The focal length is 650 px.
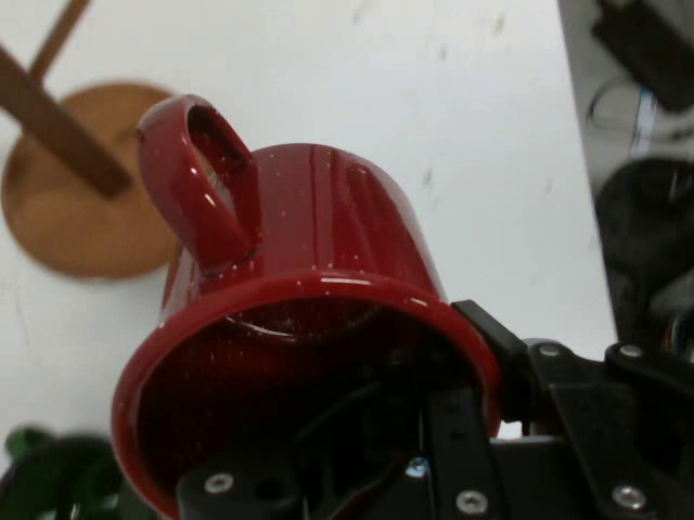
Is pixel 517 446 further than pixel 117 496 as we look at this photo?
No

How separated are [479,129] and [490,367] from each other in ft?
1.10

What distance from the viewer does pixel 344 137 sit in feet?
1.51

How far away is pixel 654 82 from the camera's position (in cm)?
126.5

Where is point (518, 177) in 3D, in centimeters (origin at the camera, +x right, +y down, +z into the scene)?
(11.6, -5.6, 44.6)

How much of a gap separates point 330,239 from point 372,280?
0.69 inches

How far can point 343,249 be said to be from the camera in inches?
5.60

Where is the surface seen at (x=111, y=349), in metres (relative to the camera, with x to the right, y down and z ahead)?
(-0.152, 0.058, 0.425)

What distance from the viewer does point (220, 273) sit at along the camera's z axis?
13.6cm

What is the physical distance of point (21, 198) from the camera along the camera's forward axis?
0.44 metres

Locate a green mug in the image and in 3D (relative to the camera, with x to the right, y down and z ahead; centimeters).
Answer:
(54, 482), at (-15.5, 11.9, 35.1)

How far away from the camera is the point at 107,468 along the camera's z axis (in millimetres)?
361

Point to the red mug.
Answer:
(315,325)

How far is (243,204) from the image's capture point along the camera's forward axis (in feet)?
0.54

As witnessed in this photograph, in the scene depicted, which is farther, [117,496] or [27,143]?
[27,143]

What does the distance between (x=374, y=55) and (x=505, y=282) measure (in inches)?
7.45

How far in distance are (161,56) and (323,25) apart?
0.12m

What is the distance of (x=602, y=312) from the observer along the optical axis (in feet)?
1.38
